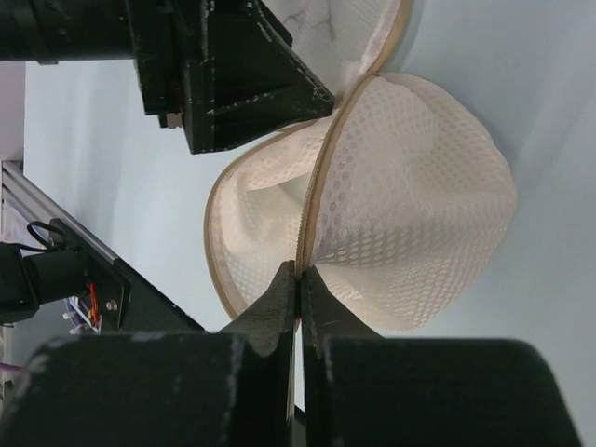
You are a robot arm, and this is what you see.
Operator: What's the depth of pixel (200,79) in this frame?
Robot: ~157 mm.
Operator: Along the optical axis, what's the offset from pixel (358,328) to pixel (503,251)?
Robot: ~132 mm.
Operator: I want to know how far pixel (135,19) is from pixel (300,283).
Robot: ~123 mm.
